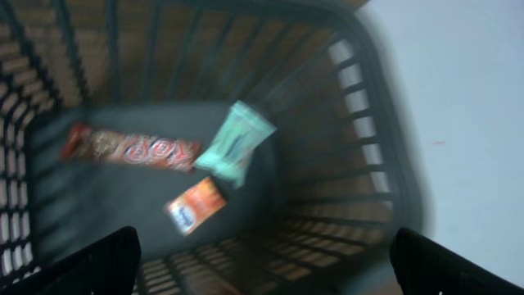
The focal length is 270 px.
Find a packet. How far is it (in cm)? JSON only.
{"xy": [104, 146], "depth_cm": 36.2}
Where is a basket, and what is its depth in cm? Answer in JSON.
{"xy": [132, 65], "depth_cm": 30.9}
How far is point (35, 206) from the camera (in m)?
0.324
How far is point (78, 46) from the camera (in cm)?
25.7
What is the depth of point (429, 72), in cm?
54.2
